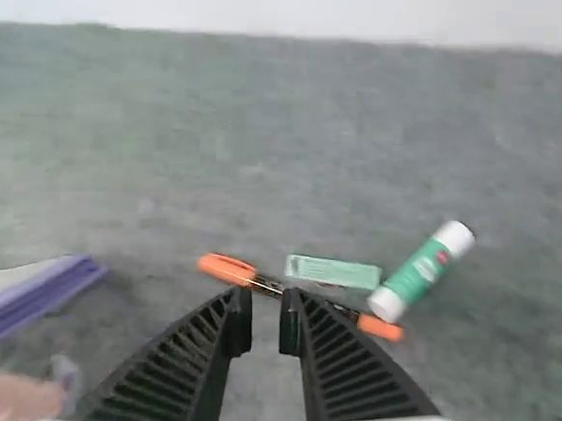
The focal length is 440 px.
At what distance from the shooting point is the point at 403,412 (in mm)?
80

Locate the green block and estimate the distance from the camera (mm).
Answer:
(333, 269), 293 mm

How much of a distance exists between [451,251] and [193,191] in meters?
0.197

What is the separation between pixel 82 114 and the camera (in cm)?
40.4

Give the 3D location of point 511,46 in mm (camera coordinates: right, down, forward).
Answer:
(213, -151, 403)

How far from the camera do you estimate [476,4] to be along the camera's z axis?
0.379 metres

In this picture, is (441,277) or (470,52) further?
(470,52)

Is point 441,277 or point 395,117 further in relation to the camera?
point 395,117

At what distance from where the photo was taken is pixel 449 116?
369 mm

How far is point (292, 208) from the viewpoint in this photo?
33.4cm

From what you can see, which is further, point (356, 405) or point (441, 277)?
point (441, 277)

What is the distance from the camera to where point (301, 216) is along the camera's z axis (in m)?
0.329

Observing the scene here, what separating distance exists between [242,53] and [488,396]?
1.159 ft

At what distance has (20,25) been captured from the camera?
0.484 meters

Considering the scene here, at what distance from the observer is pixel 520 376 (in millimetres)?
260

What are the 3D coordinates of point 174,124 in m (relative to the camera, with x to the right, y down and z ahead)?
(-0.094, -0.075, 0.389)

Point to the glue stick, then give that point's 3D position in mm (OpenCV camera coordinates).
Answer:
[420,271], at (90, 40, 282)

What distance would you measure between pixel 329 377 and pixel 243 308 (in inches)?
1.41

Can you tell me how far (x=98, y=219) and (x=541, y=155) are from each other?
348 millimetres
